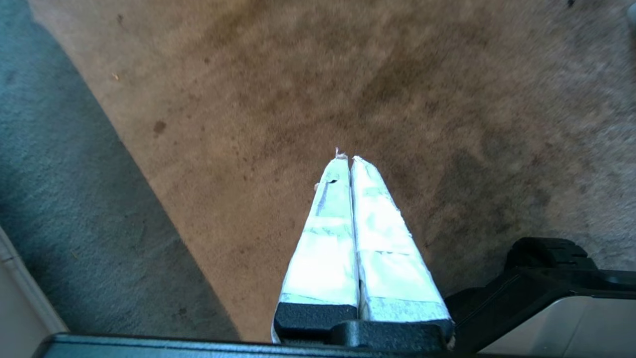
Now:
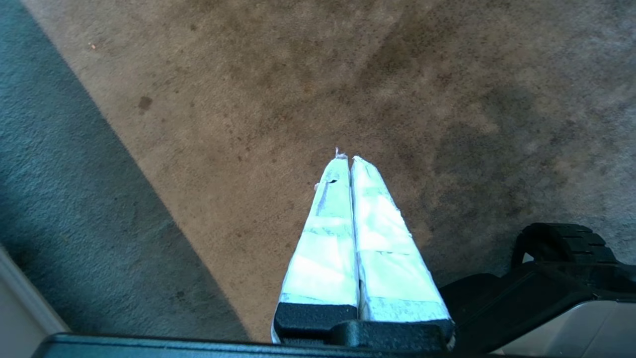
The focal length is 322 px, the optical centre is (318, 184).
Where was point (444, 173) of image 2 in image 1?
[436, 192]
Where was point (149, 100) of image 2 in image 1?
[163, 125]
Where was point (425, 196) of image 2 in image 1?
[419, 213]
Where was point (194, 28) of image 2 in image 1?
[207, 61]
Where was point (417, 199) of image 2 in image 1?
[411, 217]
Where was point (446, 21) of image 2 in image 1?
[431, 56]
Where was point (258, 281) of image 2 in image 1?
[259, 298]
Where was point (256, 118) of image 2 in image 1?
[261, 141]
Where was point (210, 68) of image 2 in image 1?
[221, 96]
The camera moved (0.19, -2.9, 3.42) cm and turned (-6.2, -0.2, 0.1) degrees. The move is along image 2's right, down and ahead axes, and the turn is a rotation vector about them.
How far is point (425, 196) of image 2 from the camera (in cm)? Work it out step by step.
Match in image 1: (419, 213)
Lens distortion: small
With the camera's turn undone = (419, 213) rotated by (6.2, 0.2, -0.1) degrees = (420, 178)
Shift in y = 178 - 196 = -18 px
Pixels from centre = 178 - 184 = -6 px
Depth = (focal length * move down - pixels from centre * move ahead) / shift = (322 * (-2.9) - (-6) * 3.42) / (-18) = (-933.8 - (-20.52)) / (-18) = -913.28 / (-18) = 50.7 cm
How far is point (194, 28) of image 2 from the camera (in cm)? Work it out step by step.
Match in image 1: (207, 61)
Lens distortion: small
With the camera's turn undone = (207, 61) rotated by (6.2, 0.2, -0.1) degrees = (203, 20)
Shift in x = 203 - 194 = 9 px, too small to triangulate
Depth by eye: about 47.8 cm
